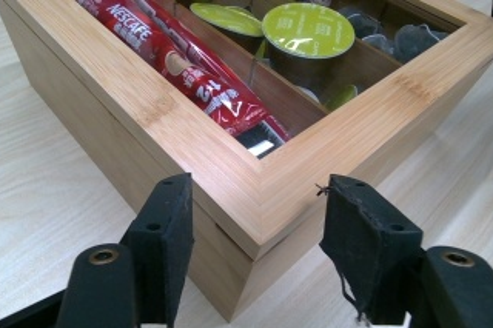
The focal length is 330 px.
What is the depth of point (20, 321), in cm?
6.0
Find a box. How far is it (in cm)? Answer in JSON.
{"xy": [147, 136], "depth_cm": 12.2}
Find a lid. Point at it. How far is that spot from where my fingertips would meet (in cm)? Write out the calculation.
Where the fingertips would meet: pixel (263, 203), depth ≈ 11.2 cm
Lid: pixel (305, 28), depth ≈ 18.7 cm
Forward = object depth - fingertip depth = 18.7 - 11.2 = 7.5 cm
Right of the fingertips ≈ 3.1 cm
Down from the fingertips ≈ -9.4 cm
Total distance = √(forward² + right² + down²) = √(7.5² + 3.1² + (-9.4)²) = 12.4 cm
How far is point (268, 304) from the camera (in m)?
0.174
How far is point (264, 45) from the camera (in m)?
0.193
